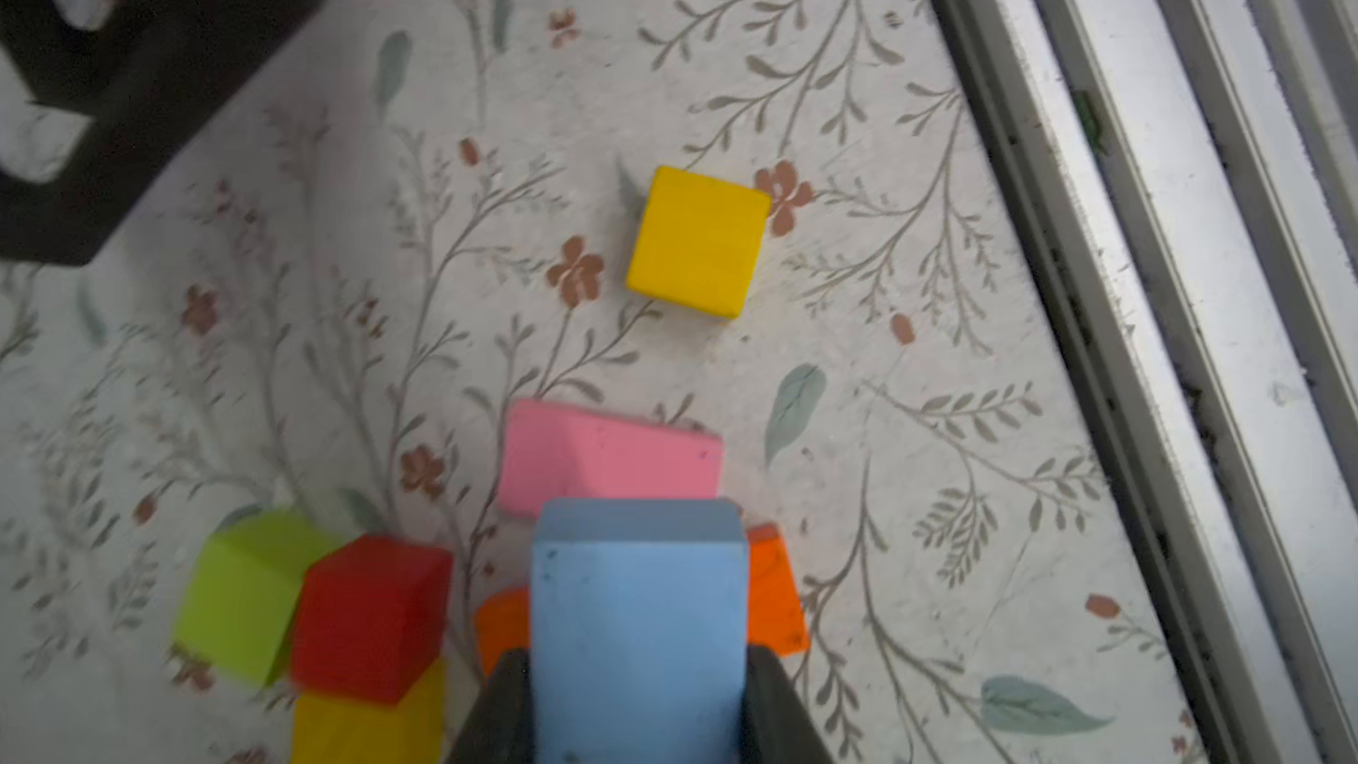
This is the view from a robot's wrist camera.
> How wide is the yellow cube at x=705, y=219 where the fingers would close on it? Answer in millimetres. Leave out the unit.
30
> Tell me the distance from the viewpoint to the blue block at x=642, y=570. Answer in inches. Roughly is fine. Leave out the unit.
3
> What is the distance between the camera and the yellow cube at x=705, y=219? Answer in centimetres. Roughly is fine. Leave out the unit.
16
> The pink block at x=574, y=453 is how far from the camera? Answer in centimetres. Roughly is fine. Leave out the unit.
17
